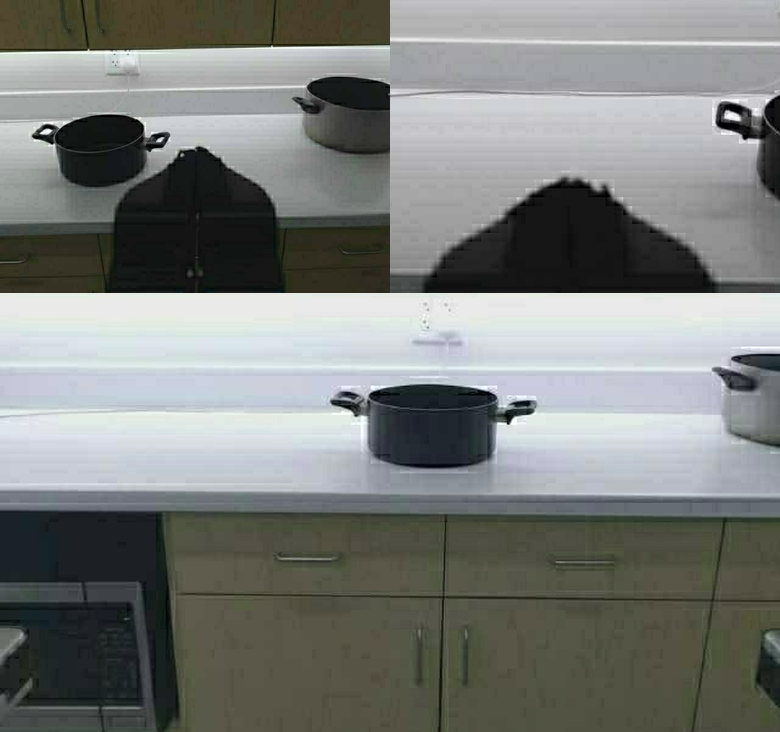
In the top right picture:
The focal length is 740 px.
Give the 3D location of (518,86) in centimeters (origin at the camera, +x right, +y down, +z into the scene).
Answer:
(-11.9, -10.7, 131.6)

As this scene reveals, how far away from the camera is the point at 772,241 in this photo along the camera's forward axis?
34.96 inches

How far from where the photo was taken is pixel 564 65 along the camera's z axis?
1.295 m

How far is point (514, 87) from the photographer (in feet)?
4.322

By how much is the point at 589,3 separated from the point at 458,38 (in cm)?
24.0

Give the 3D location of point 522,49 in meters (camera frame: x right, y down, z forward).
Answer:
(-0.108, -0.168, 1.286)

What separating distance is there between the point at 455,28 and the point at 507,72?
11.6cm

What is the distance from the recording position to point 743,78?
129.3 centimetres

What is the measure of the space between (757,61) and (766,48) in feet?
0.089

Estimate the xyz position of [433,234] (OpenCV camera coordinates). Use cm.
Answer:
(-18.7, 10.9, 90.8)

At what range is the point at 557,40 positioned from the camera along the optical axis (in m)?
1.290

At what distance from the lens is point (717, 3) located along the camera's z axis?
1.253m

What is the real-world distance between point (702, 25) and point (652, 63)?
10.7 centimetres

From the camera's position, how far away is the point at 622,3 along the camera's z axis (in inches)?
49.61

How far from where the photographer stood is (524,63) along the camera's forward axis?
1.297 meters

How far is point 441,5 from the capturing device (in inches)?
50.34

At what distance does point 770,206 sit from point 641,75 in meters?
0.417

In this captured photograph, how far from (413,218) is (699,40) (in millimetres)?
606
